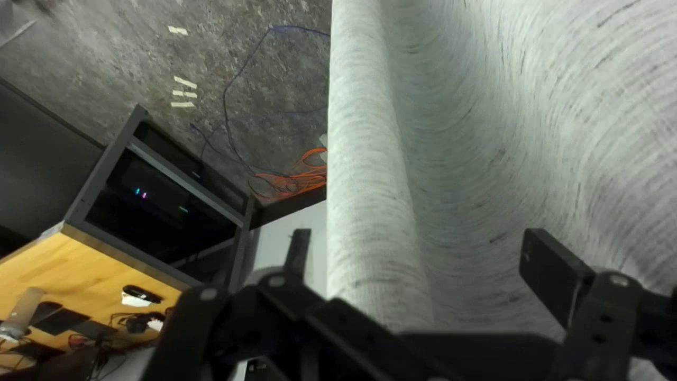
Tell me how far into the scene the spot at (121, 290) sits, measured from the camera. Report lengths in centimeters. 179.2 centimeters
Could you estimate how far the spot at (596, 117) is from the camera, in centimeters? 16.7 centimeters
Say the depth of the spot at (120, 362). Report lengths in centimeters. 234.3 centimeters
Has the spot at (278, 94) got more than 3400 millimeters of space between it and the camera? no
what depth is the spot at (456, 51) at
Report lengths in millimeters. 426 millimeters
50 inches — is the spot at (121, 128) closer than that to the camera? no
